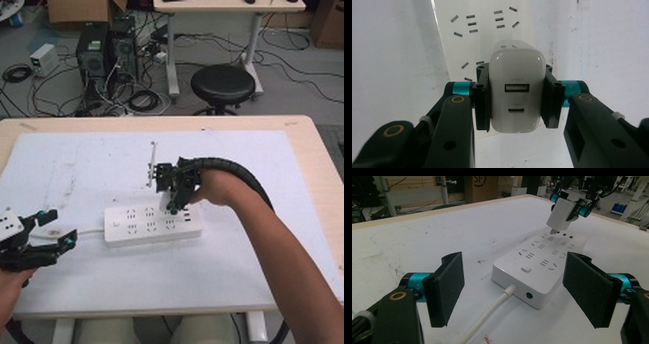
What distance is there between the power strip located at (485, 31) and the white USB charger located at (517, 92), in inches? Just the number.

2.9

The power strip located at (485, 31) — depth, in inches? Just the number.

5.5

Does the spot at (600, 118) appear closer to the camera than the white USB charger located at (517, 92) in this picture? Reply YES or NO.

YES.

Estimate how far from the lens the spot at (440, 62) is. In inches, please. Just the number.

6.6

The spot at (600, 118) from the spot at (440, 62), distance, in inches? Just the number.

6.1

